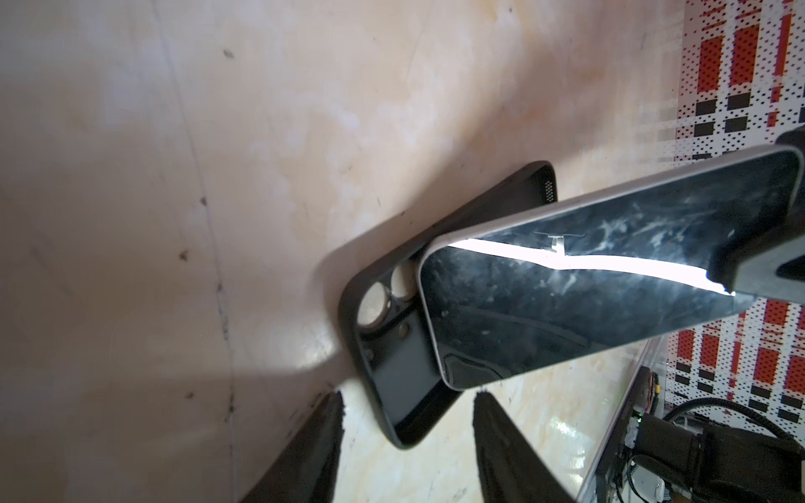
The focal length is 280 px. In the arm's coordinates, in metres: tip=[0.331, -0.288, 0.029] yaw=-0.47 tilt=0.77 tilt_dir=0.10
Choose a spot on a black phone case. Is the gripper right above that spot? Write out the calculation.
Black phone case: pixel (412, 399)
Where the gripper would land: (381, 392)
Gap right in the picture ≈ 0.019 m
Gap up in the picture ≈ -0.011 m
Picture right, in the arm's axes = (cos(yaw), sin(yaw)) = (cos(-0.47), sin(-0.47)) = (0.892, -0.453)
Picture up, in the arm's axes = (-sin(yaw), cos(yaw)) = (0.453, 0.892)
Move = gap right × picture right + gap up × picture up = 0.019 × (0.892, -0.453) + (-0.011) × (0.453, 0.892) = (0.012, -0.018) m
New position = tip + move = (0.331, -0.288) + (0.012, -0.018) = (0.343, -0.306) m
Length of the move = √(0.012² + (-0.018)²) = 0.022 m
Lined up (within 0.02 m)? 0.022 ≥ 0.02, so no
